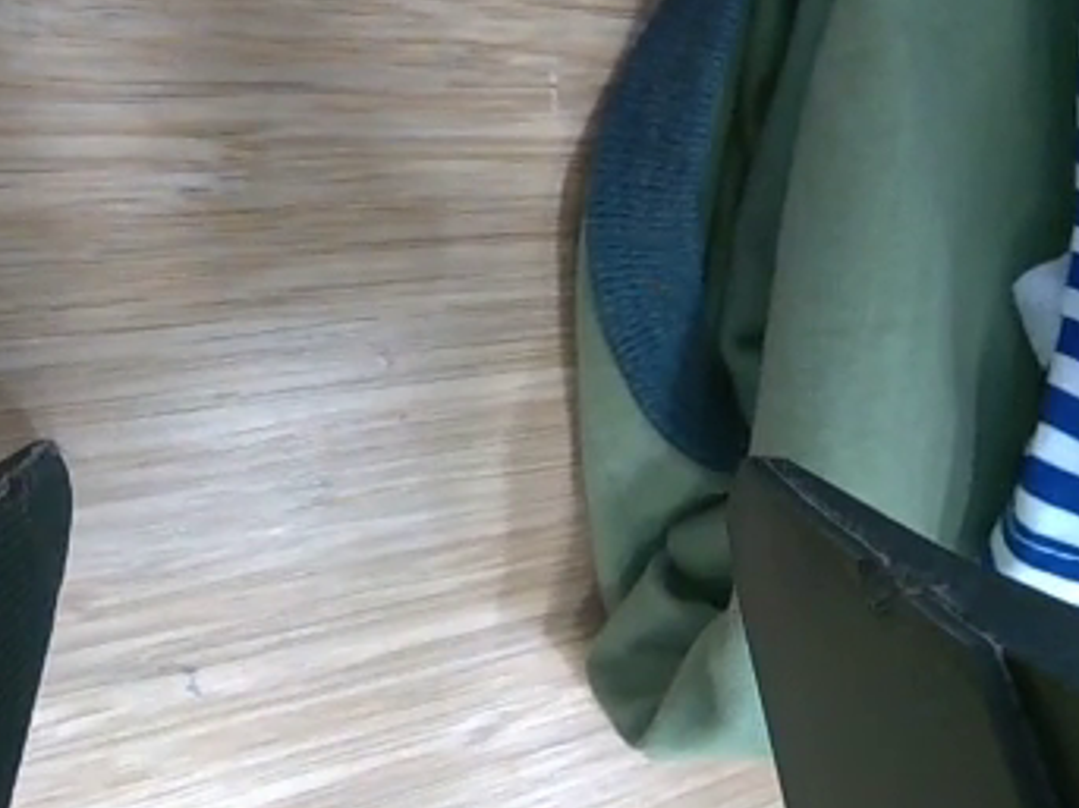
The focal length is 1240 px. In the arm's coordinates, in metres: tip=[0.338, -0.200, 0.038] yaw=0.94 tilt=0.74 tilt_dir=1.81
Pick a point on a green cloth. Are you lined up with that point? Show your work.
Green cloth: pixel (898, 117)
Where the gripper would land, going straight down: (311, 404)
Gap right in the image ~ 0.068 m
Gap up in the image ~ 0.039 m
Image right, in the arm's axes = (cos(yaw), sin(yaw)) = (cos(0.94), sin(0.94)) = (0.590, 0.808)
Image up, in the arm's axes = (-sin(yaw), cos(yaw)) = (-0.808, 0.590)
Move = gap right * image right + gap up * image up = 0.068 * (0.590, 0.808) + 0.039 * (-0.808, 0.590) = (0.009, 0.078) m
Target = tip + move = (0.338, -0.200) + (0.009, 0.078) = (0.347, -0.122) m
Distance to move = sqrt(0.009**2 + 0.078**2) = 0.079 m
Lined up (within 0.02 m)? 0.079 >= 0.02, so no
